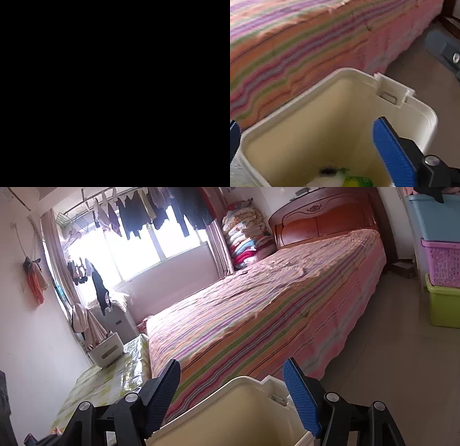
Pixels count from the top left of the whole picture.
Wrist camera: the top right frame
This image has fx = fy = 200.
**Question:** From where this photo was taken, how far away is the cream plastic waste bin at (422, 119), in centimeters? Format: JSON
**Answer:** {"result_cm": 26.8}

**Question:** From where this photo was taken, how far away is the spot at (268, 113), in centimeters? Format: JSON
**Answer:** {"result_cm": 40.2}

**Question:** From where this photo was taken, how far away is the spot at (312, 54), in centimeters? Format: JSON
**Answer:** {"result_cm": 47.1}

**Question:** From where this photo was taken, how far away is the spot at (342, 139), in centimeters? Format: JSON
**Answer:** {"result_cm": 36.3}

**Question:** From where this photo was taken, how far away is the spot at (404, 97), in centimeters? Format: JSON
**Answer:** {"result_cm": 28.4}

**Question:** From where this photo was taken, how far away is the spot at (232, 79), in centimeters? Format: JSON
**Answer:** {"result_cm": 30.9}

